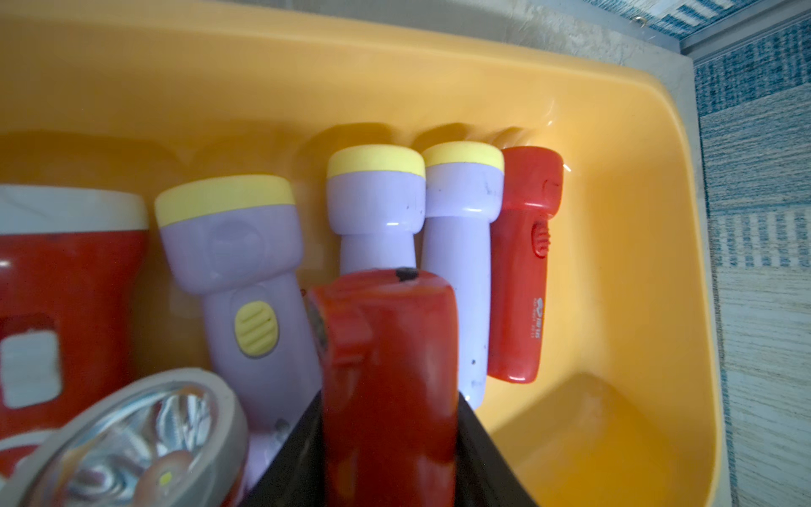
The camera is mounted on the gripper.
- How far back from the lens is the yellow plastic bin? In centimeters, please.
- Roughly 7.9 cm
